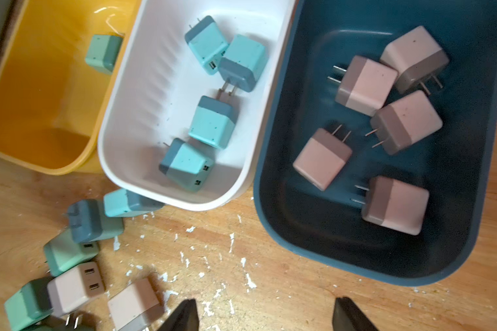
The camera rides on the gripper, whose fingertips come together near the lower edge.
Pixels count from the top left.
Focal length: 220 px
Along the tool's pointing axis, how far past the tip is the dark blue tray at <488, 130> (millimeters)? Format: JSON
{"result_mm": 97}
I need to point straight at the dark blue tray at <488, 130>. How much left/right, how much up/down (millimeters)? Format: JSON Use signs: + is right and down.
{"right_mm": 159, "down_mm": -50}
